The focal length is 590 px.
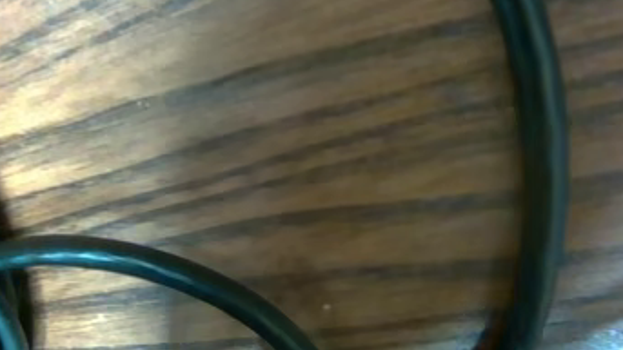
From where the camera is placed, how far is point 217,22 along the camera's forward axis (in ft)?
0.264

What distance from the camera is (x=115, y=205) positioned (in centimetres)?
9.3

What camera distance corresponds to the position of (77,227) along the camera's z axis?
95 millimetres

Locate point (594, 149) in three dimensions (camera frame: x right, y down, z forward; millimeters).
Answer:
(34, -3, 77)

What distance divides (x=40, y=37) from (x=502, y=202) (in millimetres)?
70

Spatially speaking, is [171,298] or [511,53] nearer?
[511,53]

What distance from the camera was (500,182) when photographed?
8.0cm

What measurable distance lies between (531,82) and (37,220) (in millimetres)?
78

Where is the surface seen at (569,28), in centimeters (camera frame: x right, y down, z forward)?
(2.9, -1.7, 7.4)

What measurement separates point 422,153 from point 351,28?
19 mm

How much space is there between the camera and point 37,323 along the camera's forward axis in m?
0.104

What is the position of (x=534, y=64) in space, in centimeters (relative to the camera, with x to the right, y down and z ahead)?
(2.6, -1.3, 7.4)

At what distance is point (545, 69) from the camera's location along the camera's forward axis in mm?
74

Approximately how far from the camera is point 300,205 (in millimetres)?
87

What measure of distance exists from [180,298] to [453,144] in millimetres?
49

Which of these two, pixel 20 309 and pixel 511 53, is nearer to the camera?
pixel 511 53

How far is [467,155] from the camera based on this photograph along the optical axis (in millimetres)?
80

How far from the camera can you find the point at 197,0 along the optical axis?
0.262ft

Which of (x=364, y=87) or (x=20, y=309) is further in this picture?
(x=20, y=309)

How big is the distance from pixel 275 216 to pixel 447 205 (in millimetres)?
24

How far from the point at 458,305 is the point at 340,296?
17 millimetres
